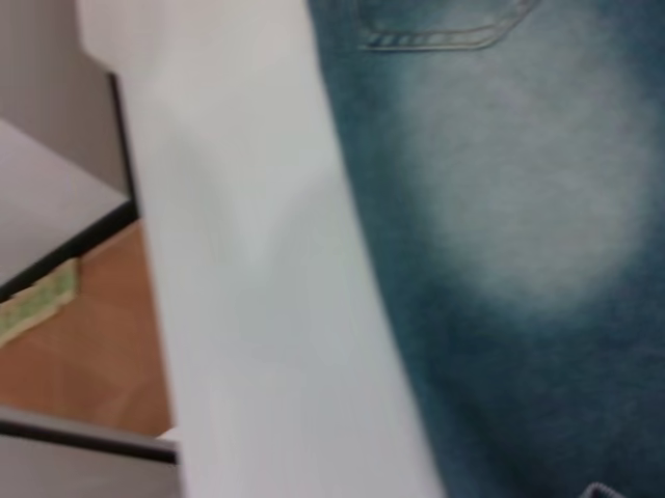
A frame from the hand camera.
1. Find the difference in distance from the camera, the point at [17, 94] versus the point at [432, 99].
102.5 cm.
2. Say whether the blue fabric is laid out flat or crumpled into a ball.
The blue fabric is laid out flat.
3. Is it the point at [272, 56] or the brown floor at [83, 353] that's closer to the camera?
The point at [272, 56].
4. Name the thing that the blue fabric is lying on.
A white surface
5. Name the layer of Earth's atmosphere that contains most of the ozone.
The stratosphere
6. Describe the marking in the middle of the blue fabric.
A pale, faded patch
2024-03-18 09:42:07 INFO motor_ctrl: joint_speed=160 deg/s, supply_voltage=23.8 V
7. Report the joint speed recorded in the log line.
The joint speed recorded is 160 deg/s.
